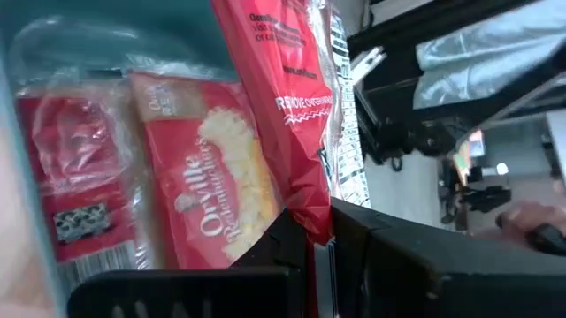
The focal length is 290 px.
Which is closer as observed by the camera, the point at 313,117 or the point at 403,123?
the point at 313,117

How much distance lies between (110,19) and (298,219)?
21.7 centimetres

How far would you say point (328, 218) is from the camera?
81 millimetres

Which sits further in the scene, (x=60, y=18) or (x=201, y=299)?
(x=60, y=18)

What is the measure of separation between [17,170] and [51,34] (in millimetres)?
90

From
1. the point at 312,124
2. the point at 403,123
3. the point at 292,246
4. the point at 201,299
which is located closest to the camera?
the point at 201,299

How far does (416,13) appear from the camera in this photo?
39.2 centimetres

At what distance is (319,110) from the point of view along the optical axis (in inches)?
3.89

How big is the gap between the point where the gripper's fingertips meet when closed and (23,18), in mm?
204

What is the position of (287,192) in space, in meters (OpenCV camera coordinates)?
(0.001, 0.009, 0.086)

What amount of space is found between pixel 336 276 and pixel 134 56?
226 millimetres

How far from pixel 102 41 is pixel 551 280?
0.843ft

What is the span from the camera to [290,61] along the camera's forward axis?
0.295 ft

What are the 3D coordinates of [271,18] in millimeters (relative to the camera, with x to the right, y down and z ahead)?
(-4, -43, 86)

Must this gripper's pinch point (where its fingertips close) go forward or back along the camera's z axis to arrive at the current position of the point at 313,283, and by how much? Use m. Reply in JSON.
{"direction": "back", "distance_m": 0.033}

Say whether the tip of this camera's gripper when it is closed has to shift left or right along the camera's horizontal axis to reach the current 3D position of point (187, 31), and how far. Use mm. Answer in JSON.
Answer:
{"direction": "left", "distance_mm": 92}

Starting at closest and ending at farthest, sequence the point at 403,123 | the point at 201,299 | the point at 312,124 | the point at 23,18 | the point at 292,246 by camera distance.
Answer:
1. the point at 201,299
2. the point at 292,246
3. the point at 312,124
4. the point at 23,18
5. the point at 403,123

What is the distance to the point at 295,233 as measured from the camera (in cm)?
7.4

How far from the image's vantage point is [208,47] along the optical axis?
0.834 ft

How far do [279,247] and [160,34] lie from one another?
0.764 feet

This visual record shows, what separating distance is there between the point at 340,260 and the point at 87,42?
226 mm

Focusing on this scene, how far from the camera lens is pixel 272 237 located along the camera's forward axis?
0.236 feet

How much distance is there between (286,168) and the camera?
0.085 meters

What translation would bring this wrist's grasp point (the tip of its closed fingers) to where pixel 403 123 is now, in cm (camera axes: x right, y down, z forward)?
(21.8, -9.4, 44.2)

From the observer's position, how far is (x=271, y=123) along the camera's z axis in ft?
0.276

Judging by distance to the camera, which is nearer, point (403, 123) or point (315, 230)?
point (315, 230)

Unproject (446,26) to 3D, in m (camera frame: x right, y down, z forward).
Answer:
(0.218, -0.185, 0.385)
